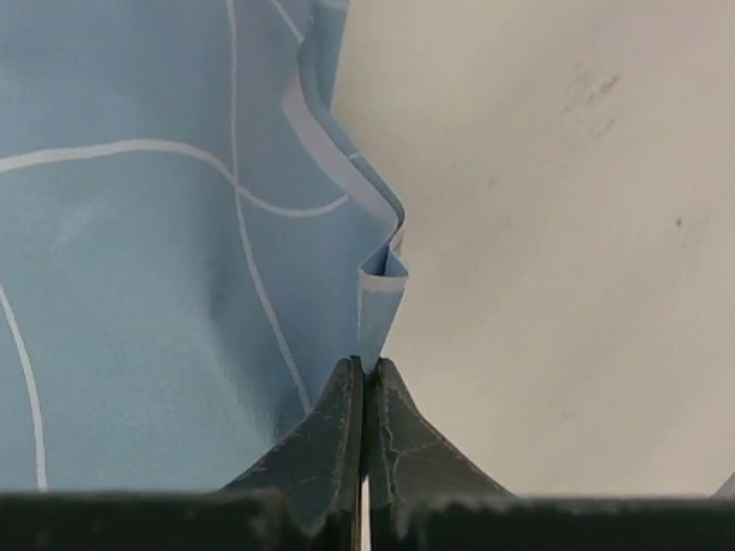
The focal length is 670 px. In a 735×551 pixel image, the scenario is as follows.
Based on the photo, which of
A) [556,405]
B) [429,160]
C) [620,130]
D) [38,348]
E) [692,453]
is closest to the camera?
[38,348]

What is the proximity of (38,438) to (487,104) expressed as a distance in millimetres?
255

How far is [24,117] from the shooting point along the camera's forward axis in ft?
0.799

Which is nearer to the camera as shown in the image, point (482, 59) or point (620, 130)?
point (482, 59)

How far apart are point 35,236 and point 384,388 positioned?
19.2cm

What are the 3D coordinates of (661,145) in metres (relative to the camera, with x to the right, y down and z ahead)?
(0.161, -0.071, 0.366)

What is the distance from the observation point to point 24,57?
23.9 cm

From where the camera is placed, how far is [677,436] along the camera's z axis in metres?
0.429

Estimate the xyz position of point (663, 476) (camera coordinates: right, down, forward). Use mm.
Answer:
(195, 132, 435)

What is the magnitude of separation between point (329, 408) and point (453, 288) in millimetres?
245

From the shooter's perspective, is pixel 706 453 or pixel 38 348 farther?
pixel 706 453

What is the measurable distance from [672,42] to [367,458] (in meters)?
0.336

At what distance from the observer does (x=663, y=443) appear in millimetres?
426

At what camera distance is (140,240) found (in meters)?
0.262

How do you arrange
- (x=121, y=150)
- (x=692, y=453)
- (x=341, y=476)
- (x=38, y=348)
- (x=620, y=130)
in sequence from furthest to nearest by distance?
(x=692, y=453)
(x=620, y=130)
(x=38, y=348)
(x=121, y=150)
(x=341, y=476)

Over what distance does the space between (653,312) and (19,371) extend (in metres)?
0.335

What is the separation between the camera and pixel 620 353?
1.297 ft

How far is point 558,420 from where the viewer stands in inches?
15.54

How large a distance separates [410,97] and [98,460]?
21.4 cm

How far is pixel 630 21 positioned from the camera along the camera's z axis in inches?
13.39

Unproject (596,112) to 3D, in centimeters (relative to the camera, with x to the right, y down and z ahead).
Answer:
(11.9, -8.4, 34.8)

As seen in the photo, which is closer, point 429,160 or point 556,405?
point 429,160

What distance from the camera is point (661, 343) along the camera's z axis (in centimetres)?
40.3
